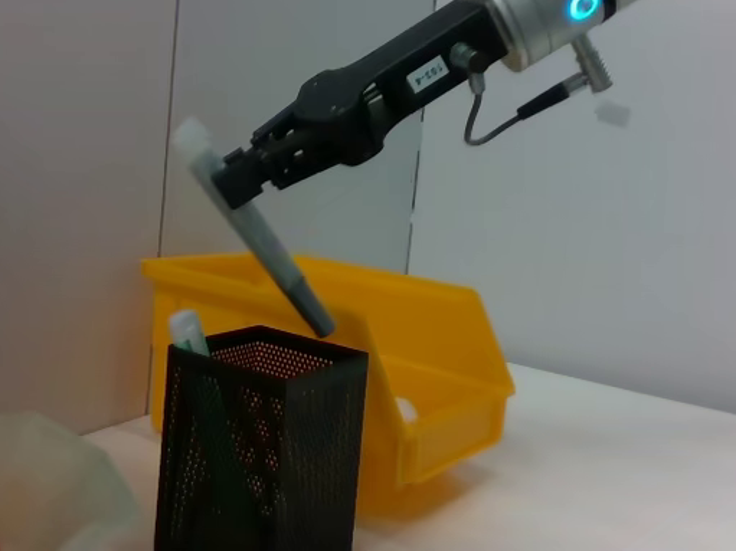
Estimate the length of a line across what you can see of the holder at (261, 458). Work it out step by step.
Physical size: about 9.7 cm
Edges: (161, 434), (360, 448)
Size in the image = sqrt((360 - 161)^2 + (448 - 434)^2) = 199 px
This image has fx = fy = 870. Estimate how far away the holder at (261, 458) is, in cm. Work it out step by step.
Depth = focal length * physical size / size in the image = 870 * 9.7 / 199 = 42.4 cm
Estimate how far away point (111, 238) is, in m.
0.587
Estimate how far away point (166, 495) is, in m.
0.421
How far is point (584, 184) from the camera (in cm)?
87.8
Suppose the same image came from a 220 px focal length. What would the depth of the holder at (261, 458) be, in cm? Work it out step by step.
Depth = focal length * physical size / size in the image = 220 * 9.7 / 199 = 10.7 cm
